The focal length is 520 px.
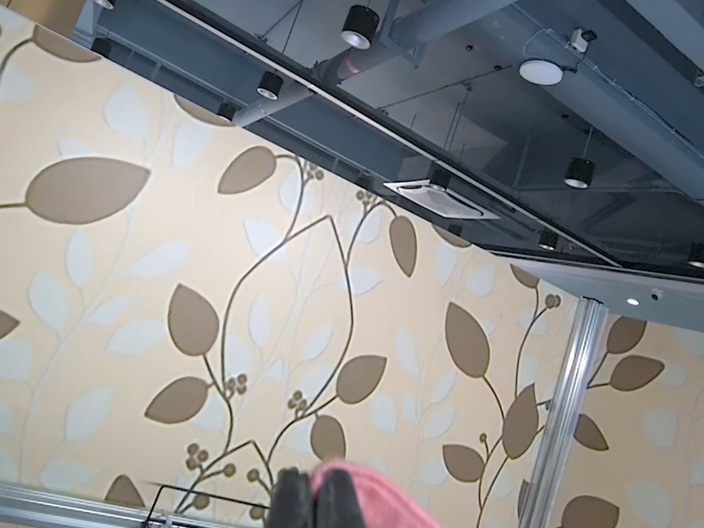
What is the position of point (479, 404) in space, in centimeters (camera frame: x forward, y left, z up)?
(101.7, -23.4, -24.1)

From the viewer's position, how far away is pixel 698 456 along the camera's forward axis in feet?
2.937

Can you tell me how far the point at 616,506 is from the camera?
976mm

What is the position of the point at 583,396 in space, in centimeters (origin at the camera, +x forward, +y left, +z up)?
(108.9, -45.4, -23.8)

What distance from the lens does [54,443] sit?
68.2 cm

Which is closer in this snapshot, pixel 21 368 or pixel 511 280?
pixel 21 368

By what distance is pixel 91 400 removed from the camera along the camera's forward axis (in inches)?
27.53

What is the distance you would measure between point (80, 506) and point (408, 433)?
52.5cm

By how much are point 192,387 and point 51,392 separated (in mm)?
185

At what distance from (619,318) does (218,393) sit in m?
0.788

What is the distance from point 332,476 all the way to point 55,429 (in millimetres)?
727

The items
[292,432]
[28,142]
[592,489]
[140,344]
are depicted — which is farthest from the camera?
[592,489]

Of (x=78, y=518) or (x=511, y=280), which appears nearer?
(x=78, y=518)

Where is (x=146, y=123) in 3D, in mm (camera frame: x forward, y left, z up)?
(704, 297, 189)

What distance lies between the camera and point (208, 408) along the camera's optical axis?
0.776 m

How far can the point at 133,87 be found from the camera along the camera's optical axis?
27.28 inches

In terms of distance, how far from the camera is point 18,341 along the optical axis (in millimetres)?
653

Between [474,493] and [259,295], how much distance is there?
0.551m

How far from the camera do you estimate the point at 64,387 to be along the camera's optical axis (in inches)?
26.88

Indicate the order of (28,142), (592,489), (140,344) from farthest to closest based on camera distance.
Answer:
1. (592,489)
2. (140,344)
3. (28,142)

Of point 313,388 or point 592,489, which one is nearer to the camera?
point 313,388

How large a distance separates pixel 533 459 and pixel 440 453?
0.224 meters

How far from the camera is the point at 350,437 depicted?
2.937 ft
